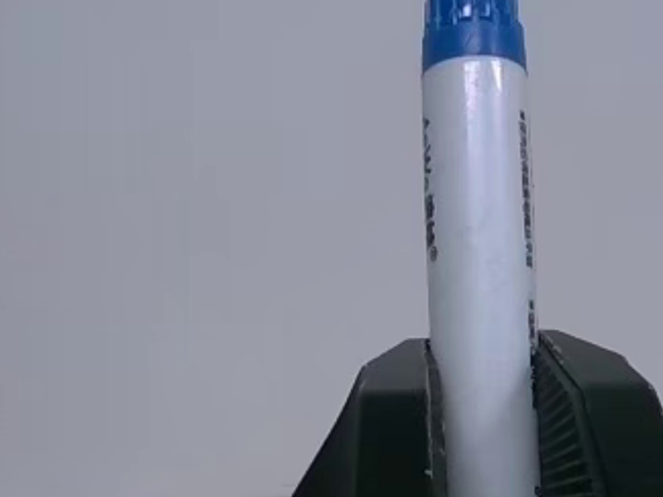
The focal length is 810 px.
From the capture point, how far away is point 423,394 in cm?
7.5

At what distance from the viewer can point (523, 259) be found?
3.69 inches

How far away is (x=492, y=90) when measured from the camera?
0.10 metres

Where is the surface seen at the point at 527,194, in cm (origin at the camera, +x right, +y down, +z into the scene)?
(2.4, -0.7, 9.7)

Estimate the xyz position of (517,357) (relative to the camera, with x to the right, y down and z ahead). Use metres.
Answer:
(0.021, 0.012, 0.089)

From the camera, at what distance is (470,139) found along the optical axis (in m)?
0.10

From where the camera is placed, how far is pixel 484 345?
0.09 metres

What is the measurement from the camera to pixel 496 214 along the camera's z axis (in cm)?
9.3

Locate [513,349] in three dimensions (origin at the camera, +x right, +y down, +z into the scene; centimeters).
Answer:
(2.1, 1.2, 8.9)

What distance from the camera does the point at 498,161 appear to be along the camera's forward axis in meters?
0.09

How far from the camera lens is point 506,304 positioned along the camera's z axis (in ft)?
0.30

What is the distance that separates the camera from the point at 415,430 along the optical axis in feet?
0.23
